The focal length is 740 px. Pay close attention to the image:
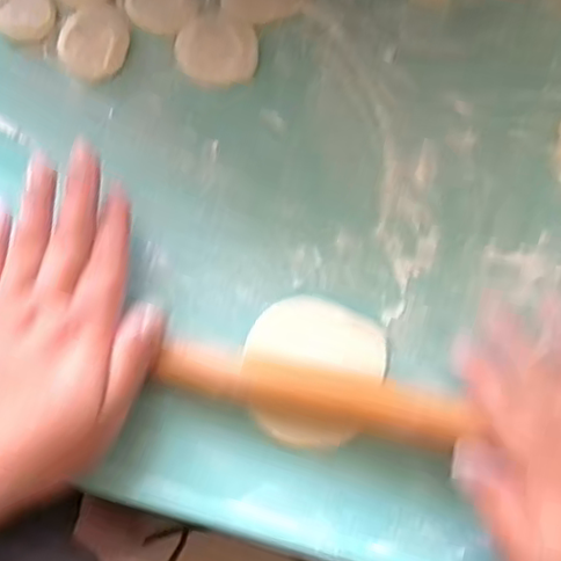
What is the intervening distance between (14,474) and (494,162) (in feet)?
0.899

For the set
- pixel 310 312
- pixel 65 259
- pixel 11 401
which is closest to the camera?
pixel 11 401

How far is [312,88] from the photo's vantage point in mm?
389

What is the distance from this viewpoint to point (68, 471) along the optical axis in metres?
0.305

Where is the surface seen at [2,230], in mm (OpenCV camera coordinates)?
(-128, -23, 337)

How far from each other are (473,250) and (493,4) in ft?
0.455

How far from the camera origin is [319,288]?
37.0cm

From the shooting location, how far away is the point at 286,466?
349 mm

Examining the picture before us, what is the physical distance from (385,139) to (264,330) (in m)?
0.117

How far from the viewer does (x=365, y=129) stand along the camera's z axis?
38.5cm

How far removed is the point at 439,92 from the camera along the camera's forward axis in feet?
1.288

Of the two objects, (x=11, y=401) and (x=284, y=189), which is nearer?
(x=11, y=401)

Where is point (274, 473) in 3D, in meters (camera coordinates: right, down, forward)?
(-0.003, 0.090, 0.347)

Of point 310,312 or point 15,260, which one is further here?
point 310,312

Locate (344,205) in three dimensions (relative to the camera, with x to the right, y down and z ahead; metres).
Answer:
(0.032, -0.038, 0.377)

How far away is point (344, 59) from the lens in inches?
15.47

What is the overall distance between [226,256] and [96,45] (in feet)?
0.427

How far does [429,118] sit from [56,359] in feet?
0.730

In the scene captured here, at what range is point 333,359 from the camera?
361 mm

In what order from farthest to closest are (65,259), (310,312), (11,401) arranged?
1. (310,312)
2. (65,259)
3. (11,401)

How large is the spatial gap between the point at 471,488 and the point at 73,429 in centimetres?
16.7

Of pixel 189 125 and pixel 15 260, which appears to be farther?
pixel 189 125

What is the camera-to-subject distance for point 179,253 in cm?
36.9
